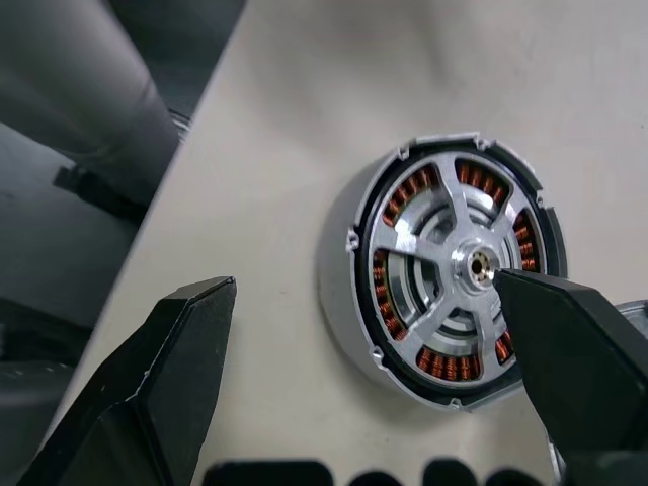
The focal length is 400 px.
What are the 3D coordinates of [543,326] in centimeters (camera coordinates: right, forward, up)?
(4.7, 8.2, -1.8)

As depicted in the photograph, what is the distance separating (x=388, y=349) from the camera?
127 millimetres

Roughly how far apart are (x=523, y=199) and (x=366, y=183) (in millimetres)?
62

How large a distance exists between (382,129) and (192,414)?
13.1 cm

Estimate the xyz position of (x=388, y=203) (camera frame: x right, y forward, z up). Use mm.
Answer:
(23, 132, 12)

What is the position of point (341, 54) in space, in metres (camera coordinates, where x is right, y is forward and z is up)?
(0.009, 0.164, 0.076)

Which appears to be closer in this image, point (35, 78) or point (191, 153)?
point (191, 153)

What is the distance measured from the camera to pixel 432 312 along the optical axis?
132 mm

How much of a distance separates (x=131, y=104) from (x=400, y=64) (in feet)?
0.680

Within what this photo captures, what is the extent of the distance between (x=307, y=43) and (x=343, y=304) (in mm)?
105

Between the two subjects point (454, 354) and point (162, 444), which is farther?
point (454, 354)

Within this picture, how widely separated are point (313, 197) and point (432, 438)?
105 mm

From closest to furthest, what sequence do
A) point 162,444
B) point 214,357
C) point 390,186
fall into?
point 162,444
point 214,357
point 390,186

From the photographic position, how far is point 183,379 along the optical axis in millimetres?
69

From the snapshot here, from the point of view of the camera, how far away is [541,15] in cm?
21.7

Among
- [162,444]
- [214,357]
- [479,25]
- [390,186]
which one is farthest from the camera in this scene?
[479,25]

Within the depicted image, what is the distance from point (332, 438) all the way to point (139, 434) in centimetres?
9.5

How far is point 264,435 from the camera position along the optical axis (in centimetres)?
13.0

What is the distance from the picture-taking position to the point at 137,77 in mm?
285

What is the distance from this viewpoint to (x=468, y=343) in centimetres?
13.6

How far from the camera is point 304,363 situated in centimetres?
13.9

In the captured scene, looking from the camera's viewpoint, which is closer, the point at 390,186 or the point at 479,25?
the point at 390,186

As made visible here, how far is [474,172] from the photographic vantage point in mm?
145
